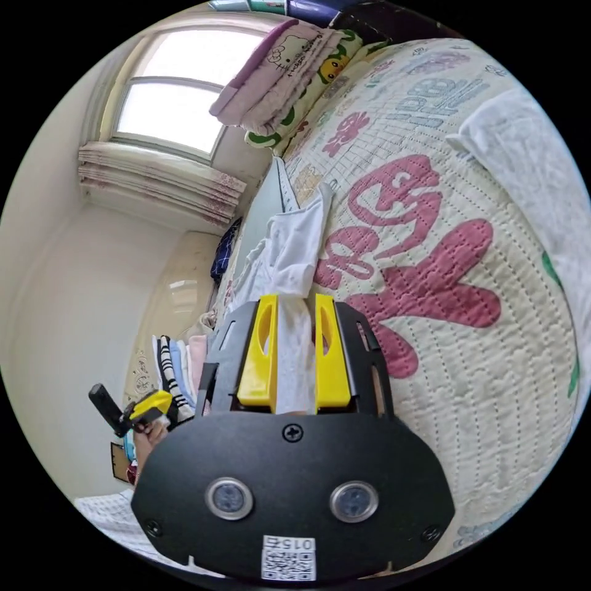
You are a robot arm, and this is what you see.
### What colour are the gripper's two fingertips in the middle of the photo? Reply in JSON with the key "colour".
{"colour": "yellow"}

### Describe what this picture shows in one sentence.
A black and yellow gripper holds a piece of white fabric over a bed with a patterned quilted cover, with folded cloths and a bright window in the background.

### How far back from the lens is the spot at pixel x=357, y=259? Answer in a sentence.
Seen from the camera, the spot at pixel x=357, y=259 lies at a depth of 19.1 cm.

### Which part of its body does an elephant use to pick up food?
Its trunk

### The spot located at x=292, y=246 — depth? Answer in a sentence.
The scene depth at the spot located at x=292, y=246 is 28.5 cm.

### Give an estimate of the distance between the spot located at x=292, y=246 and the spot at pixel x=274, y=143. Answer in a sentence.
The segment joining the spot located at x=292, y=246 and the spot at pixel x=274, y=143 has a length of 104.3 cm.

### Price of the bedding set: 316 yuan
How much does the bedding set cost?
The bedding set costs 316 yuan.

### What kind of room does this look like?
A bedroom

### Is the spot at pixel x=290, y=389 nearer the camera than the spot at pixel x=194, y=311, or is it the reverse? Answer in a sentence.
Comparing the spot at pixel x=290, y=389 and the spot at pixel x=194, y=311, the smaller distance from the camera belongs to the spot at pixel x=290, y=389.

